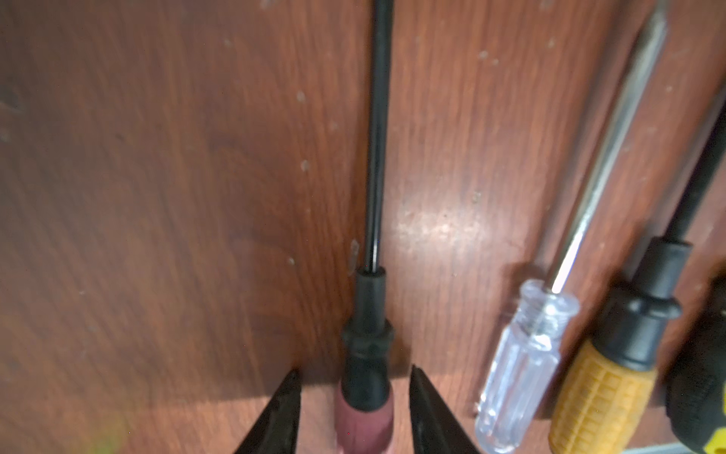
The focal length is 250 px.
### i need the depth for point <242, 218>
No need to be exact.
3 inches.

### From where this photo was taken, how far away is the pink-handled screwdriver at <363, 416>? No need to be exact.
3 inches.

### Give me the depth of point <602, 324>. No need to be exact.
4 inches.

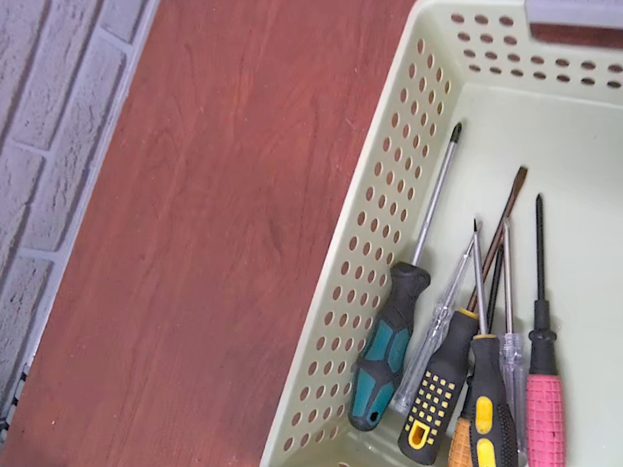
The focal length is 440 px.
### i need the depth for point <116, 55>
No need to be exact.
25 inches.

### From where this photo was taken, how far away is point <493, 317>? No need to be exact.
11 inches.

### Give me the depth of the teal-handled screwdriver at <388, 354>. No need to be exact.
11 inches.

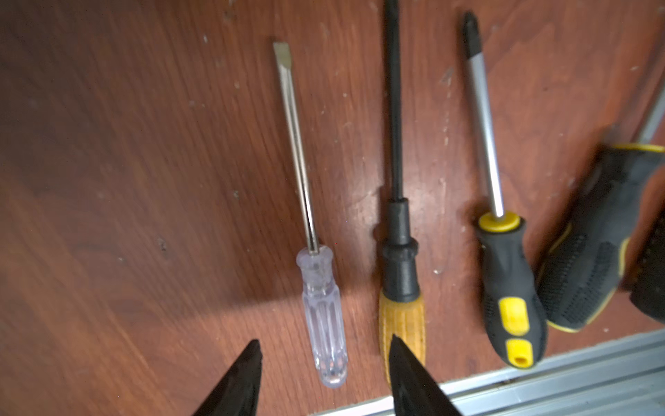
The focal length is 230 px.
### i need the depth for the black-and-yellow screwdriver at <508, 288>
No need to be exact.
4 inches.

### From where this photo was taken, how far away is the orange-handled screwdriver at <400, 316>? No need to be exact.
4 inches.

### Give me the depth of point <197, 250>. No need to be exact.
4 inches.

